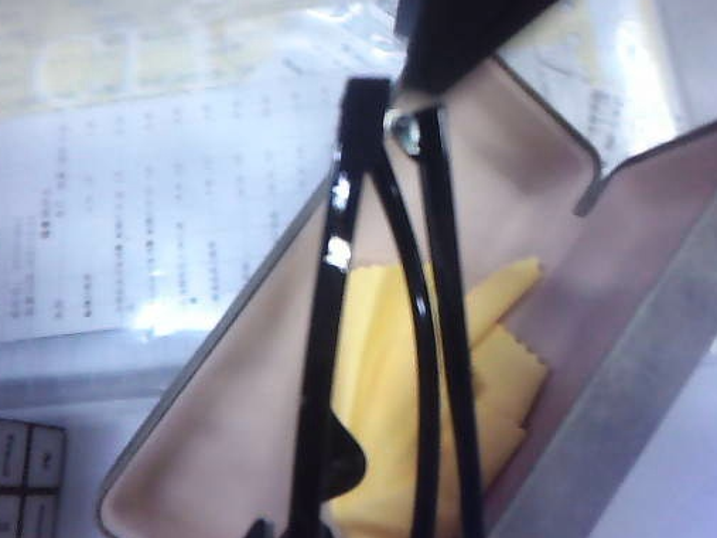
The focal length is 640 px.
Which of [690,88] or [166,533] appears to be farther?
[690,88]

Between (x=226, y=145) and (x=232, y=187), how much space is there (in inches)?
0.62

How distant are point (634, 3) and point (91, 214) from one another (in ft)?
0.665

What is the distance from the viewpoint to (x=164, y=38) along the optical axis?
233 mm

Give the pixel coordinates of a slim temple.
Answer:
[451,358]

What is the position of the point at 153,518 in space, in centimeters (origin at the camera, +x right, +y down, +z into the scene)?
(-5.2, 6.3, 16.3)

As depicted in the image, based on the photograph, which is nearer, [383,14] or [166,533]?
[166,533]

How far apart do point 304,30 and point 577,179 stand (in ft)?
0.353

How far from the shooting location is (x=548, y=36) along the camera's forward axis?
0.725ft

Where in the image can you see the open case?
(651, 343)

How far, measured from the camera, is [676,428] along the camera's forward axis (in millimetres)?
187

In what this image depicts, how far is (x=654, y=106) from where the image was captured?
212 millimetres

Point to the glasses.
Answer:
(321, 358)

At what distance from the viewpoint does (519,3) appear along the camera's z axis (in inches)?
4.43

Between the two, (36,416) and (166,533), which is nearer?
(166,533)

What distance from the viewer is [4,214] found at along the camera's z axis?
0.220 metres

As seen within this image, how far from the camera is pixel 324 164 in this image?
212 millimetres

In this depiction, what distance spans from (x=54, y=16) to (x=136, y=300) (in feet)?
0.389

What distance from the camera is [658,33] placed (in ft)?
0.743

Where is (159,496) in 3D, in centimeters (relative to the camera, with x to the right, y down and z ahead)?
(-5.1, 5.8, 16.3)

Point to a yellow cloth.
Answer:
(511, 358)
